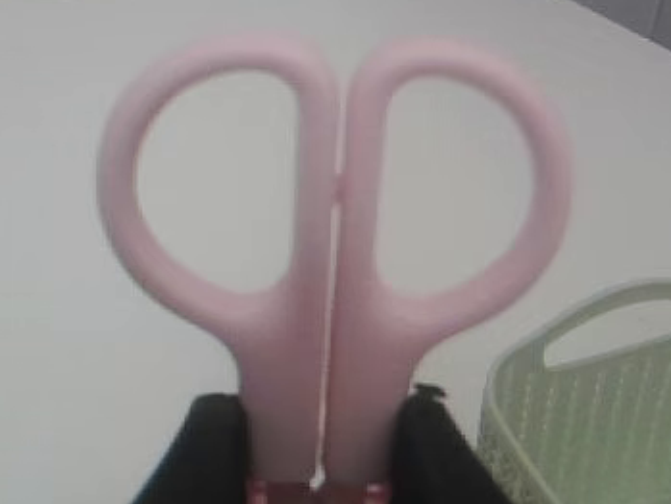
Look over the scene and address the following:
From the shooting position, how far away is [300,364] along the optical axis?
4.26 inches

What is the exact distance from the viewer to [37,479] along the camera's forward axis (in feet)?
1.128

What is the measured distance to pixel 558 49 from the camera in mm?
794

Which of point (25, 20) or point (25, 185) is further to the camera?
point (25, 20)

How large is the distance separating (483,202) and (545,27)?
1.109ft

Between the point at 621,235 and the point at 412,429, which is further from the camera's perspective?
the point at 621,235

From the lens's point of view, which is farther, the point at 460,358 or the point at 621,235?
the point at 621,235

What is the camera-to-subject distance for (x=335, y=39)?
75.8 cm

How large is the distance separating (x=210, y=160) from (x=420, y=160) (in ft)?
0.432

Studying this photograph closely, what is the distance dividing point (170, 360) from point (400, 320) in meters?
0.312

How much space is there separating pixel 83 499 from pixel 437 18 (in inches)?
23.54

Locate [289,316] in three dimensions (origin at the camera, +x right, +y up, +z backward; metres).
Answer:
(-0.005, -0.007, -0.106)

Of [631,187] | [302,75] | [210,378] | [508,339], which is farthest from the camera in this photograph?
[631,187]

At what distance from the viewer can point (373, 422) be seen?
112 mm

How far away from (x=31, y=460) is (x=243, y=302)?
0.275m

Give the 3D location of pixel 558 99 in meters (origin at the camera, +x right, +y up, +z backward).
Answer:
(0.164, 0.113, -0.703)

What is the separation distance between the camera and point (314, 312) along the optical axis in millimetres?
106

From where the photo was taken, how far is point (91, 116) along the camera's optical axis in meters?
0.598

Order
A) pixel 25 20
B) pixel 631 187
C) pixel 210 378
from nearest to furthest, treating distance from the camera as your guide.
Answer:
pixel 210 378 → pixel 631 187 → pixel 25 20

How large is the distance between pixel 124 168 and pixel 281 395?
0.103 ft

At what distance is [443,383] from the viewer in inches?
16.48

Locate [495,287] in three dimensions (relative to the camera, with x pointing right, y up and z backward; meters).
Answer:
(0.019, -0.004, -0.112)

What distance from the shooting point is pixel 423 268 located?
19.32 inches
